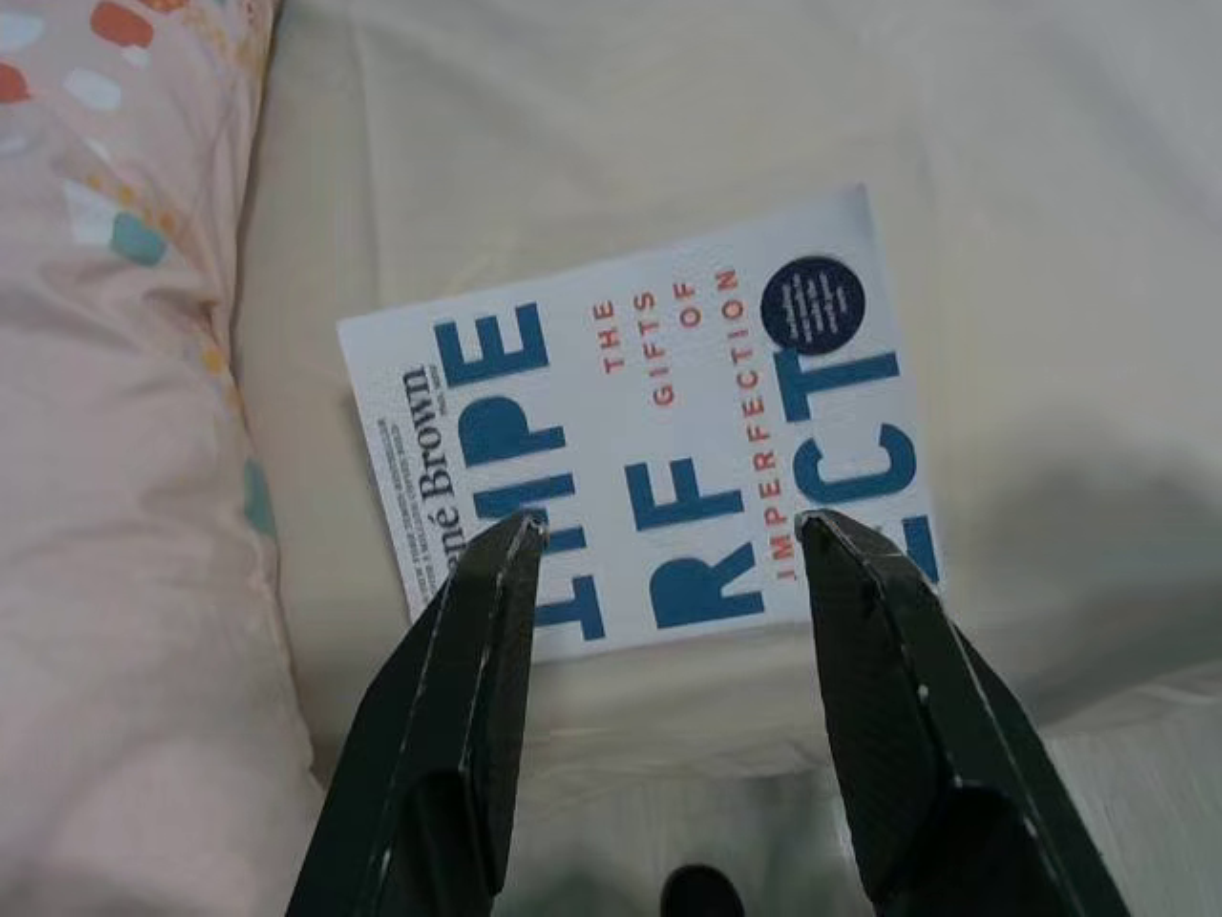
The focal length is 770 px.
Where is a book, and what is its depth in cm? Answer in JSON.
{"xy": [673, 400], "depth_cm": 29.2}
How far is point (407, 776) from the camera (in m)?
0.067
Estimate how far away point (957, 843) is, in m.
0.069
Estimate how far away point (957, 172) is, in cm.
34.3
